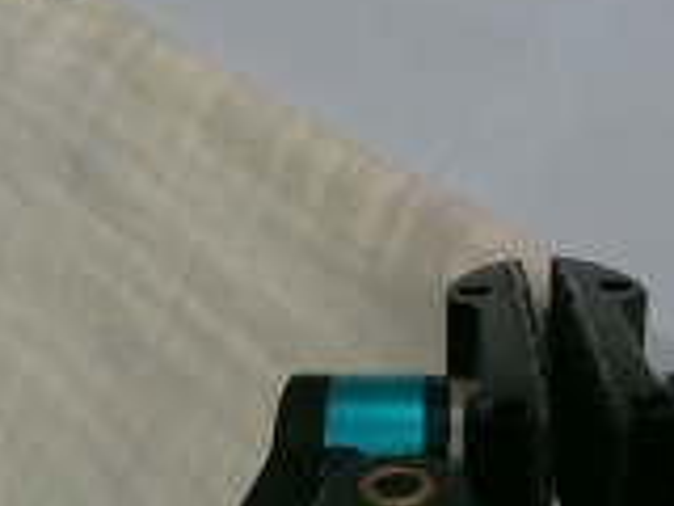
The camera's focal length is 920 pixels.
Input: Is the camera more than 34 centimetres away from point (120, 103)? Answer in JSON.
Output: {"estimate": false}
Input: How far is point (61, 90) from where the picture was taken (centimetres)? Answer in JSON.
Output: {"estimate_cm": 22.8}
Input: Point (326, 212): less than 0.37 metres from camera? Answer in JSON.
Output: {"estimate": true}
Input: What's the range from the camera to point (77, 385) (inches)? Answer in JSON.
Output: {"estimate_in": 7.2}
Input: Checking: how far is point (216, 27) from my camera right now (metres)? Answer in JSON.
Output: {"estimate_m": 0.228}
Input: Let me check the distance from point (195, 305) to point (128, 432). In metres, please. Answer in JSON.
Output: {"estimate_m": 0.027}
